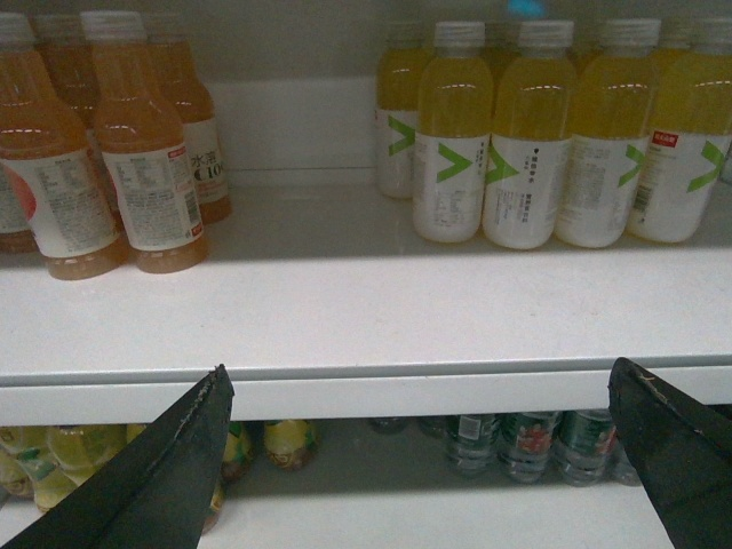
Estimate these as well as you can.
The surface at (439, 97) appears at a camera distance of 0.376 metres.
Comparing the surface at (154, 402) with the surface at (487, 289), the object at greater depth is the surface at (487, 289).
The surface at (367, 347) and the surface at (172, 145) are 0.224 metres apart.
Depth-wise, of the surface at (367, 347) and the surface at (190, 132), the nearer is the surface at (367, 347).
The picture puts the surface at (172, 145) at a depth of 0.365 metres.
